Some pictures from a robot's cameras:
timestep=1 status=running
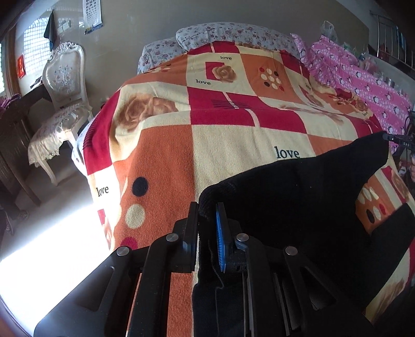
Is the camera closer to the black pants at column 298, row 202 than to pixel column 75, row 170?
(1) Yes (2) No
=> 1
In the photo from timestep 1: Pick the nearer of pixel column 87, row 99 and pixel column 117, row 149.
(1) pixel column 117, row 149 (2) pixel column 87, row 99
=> 1
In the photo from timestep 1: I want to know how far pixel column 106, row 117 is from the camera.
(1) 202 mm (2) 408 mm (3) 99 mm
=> 2
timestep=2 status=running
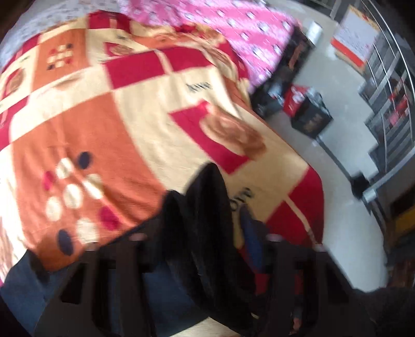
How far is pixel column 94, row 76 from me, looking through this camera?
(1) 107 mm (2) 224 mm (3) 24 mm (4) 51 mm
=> 2
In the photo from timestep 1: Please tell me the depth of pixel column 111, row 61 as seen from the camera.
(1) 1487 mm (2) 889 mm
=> 2
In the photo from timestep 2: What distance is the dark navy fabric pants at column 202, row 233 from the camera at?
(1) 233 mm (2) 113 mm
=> 2
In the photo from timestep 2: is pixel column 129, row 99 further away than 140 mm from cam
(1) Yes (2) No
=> 1
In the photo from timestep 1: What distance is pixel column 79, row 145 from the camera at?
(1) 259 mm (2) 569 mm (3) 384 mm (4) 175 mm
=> 3
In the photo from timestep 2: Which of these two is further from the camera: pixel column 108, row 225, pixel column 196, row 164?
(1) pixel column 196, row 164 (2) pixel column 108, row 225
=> 1
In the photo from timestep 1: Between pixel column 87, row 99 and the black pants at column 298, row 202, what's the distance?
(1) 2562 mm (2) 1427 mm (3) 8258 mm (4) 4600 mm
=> 2
